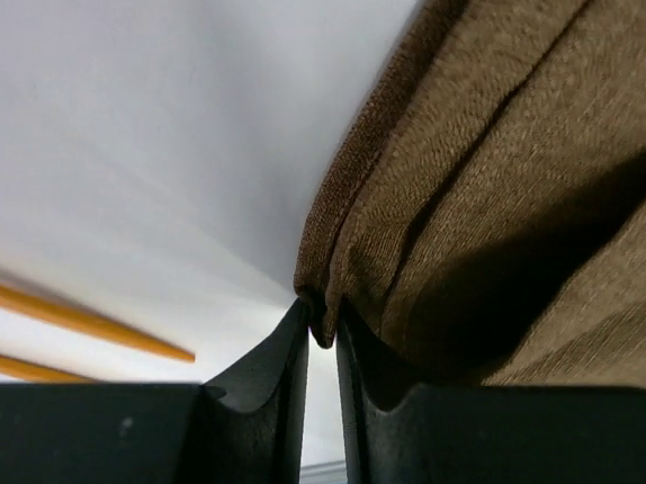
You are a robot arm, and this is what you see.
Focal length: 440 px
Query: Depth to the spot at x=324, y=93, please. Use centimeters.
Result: 8.6 cm
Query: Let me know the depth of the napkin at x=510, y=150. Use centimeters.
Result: 9.9 cm
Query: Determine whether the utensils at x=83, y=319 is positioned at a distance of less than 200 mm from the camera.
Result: yes
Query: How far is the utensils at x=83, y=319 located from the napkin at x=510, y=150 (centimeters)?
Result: 14.2 cm
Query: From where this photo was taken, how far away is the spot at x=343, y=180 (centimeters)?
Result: 10.4 cm
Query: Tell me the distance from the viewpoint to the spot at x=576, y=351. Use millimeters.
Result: 147 mm
